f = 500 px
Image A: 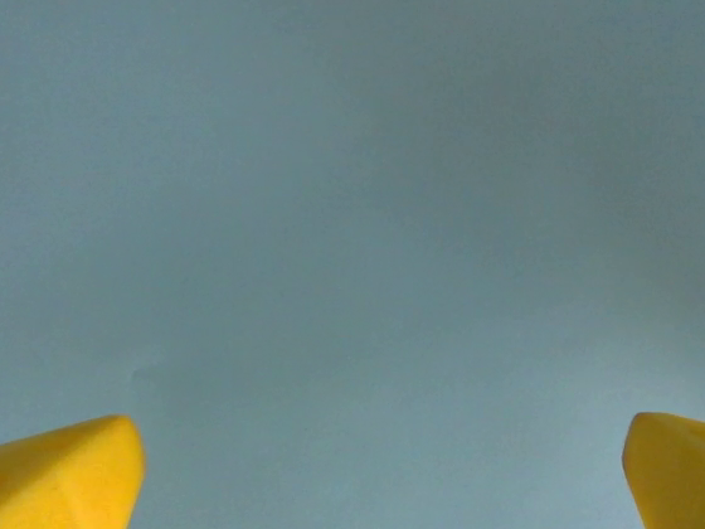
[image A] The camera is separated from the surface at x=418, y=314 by 120 mm.
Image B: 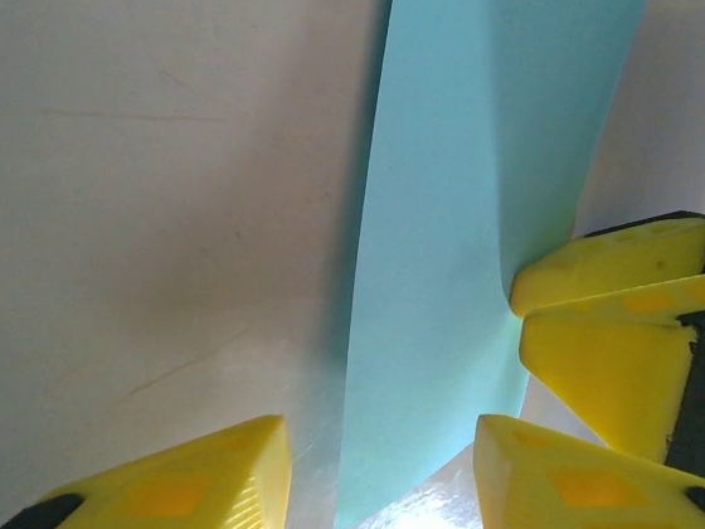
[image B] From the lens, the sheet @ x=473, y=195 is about 133 mm away.
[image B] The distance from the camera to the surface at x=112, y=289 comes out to 83 mm.
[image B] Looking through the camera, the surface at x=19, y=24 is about 65 mm away.
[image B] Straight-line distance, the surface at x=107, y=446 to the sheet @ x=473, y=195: 102 mm.
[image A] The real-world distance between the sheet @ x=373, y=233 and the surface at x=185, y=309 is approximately 49 mm.
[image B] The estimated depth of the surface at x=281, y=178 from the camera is 95 mm.
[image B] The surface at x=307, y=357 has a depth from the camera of 114 mm.
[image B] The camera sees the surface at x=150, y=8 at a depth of 73 mm.
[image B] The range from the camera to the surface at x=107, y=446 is 91 mm.
